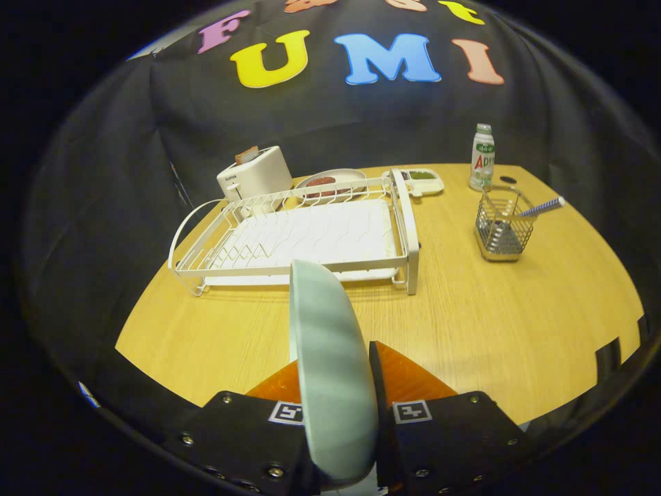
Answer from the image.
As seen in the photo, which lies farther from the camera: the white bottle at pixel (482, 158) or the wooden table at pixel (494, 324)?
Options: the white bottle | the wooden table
the white bottle
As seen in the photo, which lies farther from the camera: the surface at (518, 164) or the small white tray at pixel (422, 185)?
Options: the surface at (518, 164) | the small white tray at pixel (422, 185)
the surface at (518, 164)
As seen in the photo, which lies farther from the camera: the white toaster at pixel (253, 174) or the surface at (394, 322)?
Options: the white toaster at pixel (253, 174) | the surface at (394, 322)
the white toaster at pixel (253, 174)
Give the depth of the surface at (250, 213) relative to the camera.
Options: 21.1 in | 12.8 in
21.1 in
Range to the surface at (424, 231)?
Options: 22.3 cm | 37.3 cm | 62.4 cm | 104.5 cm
37.3 cm
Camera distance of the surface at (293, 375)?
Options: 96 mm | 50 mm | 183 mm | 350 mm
96 mm
